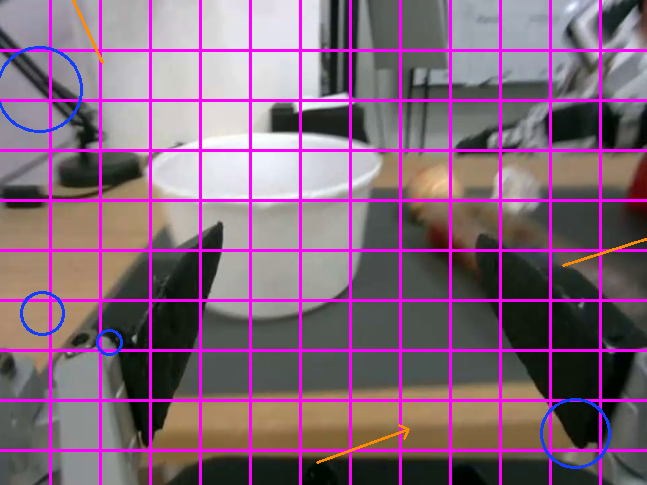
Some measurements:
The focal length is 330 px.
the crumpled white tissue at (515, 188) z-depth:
45.7 cm.
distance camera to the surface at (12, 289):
34.0 cm.
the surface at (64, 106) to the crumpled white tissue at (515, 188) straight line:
76.8 cm.
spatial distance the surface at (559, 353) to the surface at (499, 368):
18.4 cm.
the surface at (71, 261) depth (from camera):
38.5 cm.
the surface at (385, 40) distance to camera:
193.6 cm.
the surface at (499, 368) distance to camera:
24.8 cm.
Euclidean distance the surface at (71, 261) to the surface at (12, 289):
5.7 cm.
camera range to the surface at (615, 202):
51.0 cm.
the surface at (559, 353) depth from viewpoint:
8.5 cm.
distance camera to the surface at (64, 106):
59.8 cm.
